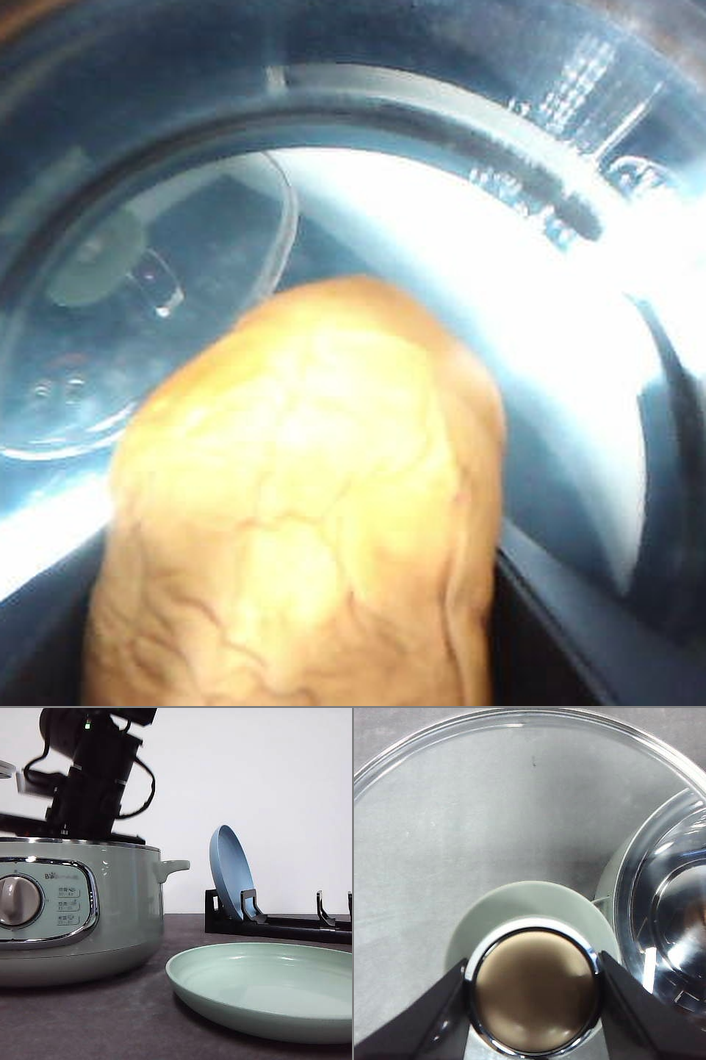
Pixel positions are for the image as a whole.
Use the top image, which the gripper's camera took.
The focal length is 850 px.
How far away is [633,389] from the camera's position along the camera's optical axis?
14.7 cm

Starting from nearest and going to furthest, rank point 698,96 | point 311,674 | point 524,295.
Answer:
point 311,674 → point 698,96 → point 524,295

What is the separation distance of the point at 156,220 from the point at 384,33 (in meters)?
0.05

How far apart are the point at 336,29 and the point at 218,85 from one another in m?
0.02

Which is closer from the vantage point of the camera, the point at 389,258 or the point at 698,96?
the point at 698,96

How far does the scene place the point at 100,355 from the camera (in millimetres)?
153

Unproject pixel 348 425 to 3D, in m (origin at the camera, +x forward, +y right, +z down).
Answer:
(0.093, -0.001, 0.008)

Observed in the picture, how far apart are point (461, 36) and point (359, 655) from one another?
0.10m

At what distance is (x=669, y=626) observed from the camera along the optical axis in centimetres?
14.2

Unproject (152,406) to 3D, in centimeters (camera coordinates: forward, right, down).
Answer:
(9.9, -2.4, 0.6)

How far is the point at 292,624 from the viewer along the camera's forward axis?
0.270 feet

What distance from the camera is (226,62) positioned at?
0.477 feet

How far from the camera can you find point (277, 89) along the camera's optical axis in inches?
5.89

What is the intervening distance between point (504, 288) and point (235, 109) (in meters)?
0.06

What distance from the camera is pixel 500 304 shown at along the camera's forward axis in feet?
0.50

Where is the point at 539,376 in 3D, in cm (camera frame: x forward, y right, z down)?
(15.0, 3.2, 0.4)

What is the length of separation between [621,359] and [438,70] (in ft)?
0.19

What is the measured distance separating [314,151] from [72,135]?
4.3 cm

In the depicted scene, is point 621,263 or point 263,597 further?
point 621,263

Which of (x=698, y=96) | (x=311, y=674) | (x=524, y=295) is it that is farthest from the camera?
(x=524, y=295)

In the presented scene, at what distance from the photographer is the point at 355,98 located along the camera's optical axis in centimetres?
15.1

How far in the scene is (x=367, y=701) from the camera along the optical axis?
0.269 feet
